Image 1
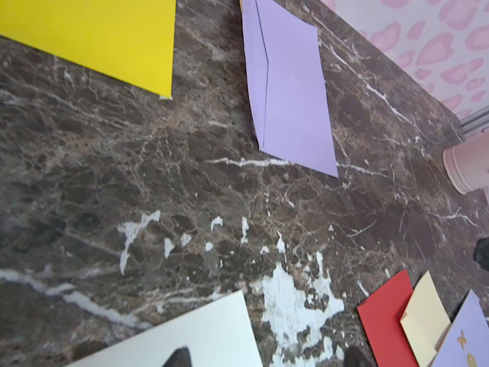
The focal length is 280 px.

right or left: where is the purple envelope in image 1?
right
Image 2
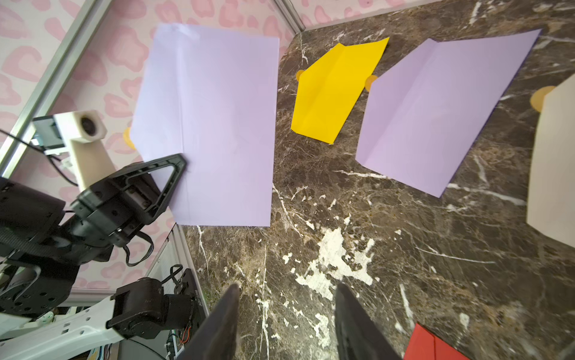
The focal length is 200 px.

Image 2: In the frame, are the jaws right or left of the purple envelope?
left
